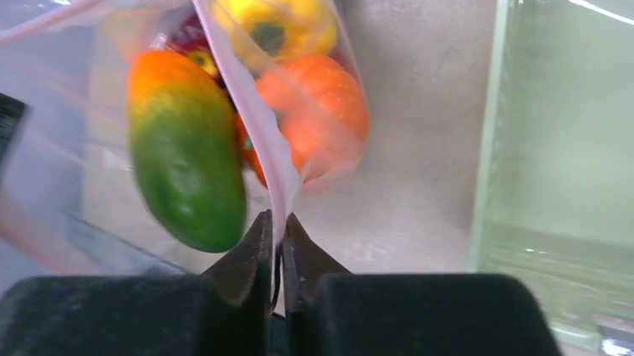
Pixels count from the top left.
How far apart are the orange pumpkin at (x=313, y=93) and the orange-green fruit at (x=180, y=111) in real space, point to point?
approximately 7.0 centimetres

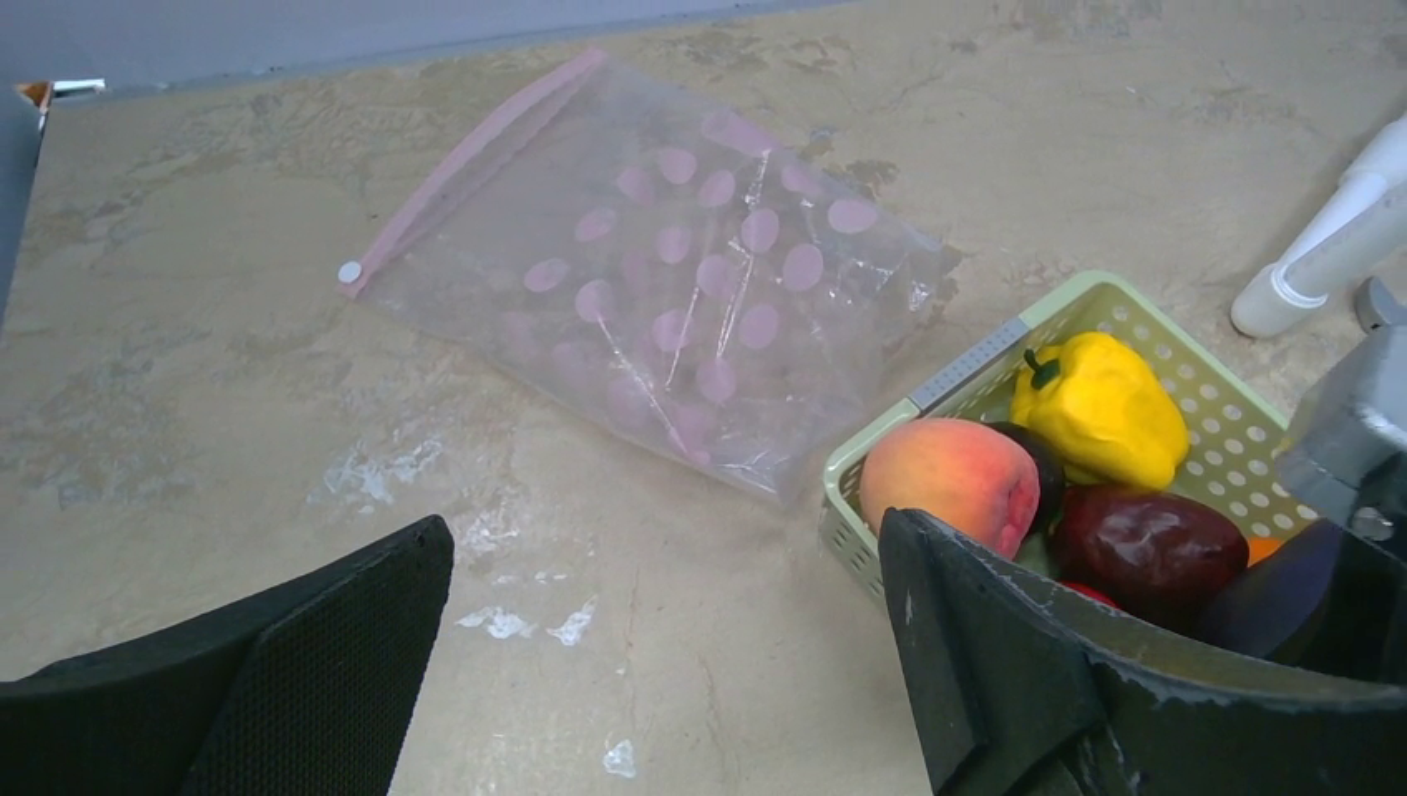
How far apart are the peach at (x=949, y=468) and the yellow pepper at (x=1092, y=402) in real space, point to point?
approximately 12.7 centimetres

